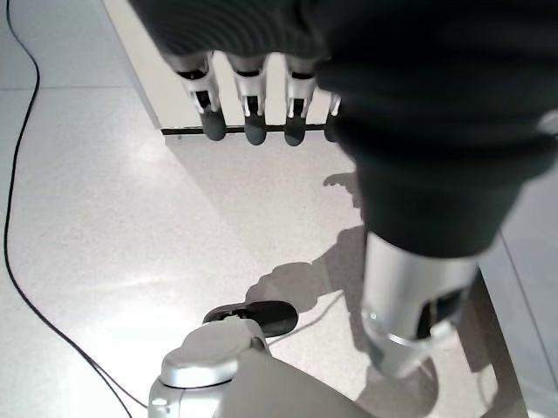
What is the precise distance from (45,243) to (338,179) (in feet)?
2.05

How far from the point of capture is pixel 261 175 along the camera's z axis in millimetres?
606

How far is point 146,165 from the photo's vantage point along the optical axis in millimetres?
601

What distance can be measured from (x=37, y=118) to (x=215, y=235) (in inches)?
20.28

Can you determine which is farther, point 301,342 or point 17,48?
point 17,48

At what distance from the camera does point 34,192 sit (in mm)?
570

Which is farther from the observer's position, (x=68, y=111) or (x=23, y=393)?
(x=68, y=111)

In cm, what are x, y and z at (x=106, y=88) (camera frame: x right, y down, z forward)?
(-41.5, -35.2, 66.1)

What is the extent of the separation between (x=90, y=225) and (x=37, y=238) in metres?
0.10

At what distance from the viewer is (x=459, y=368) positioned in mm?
505

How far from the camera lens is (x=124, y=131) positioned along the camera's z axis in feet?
2.06

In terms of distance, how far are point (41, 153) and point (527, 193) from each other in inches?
36.61

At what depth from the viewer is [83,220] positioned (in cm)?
55.2

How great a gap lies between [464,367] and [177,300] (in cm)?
55.5

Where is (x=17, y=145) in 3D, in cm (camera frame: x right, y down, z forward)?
(-58.2, -19.3, 60.6)

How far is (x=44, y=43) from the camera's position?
0.70 m

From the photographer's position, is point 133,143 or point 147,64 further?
point 133,143

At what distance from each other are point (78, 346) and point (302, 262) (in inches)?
17.25

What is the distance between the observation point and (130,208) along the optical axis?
1.855ft

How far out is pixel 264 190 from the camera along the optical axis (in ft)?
1.95

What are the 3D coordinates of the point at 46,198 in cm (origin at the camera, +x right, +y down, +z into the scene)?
(-48.2, -7.0, 56.7)
